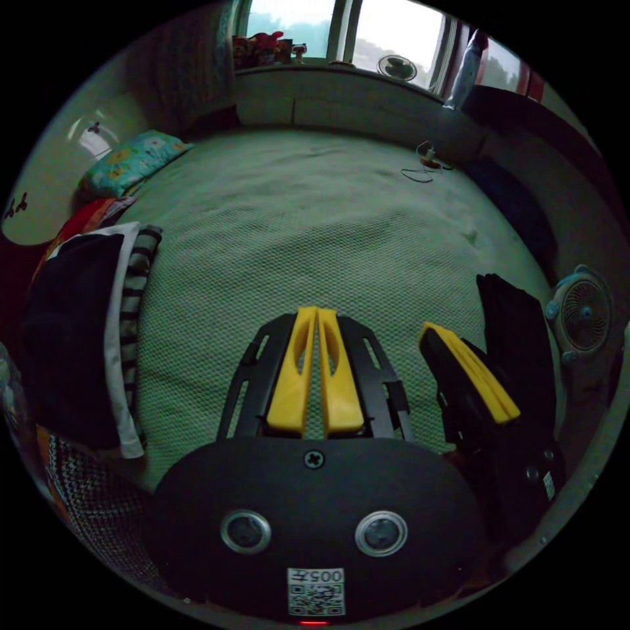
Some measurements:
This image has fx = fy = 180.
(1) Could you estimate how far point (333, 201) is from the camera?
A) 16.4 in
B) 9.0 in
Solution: A) 16.4 in
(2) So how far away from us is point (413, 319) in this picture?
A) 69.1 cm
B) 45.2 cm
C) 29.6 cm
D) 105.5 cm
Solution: C) 29.6 cm
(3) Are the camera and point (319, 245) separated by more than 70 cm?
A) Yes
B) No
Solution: B) No
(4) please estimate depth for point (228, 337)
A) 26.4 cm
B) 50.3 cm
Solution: A) 26.4 cm
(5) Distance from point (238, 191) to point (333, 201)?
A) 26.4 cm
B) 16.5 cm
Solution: A) 26.4 cm
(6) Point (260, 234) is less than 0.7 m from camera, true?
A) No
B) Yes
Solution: B) Yes
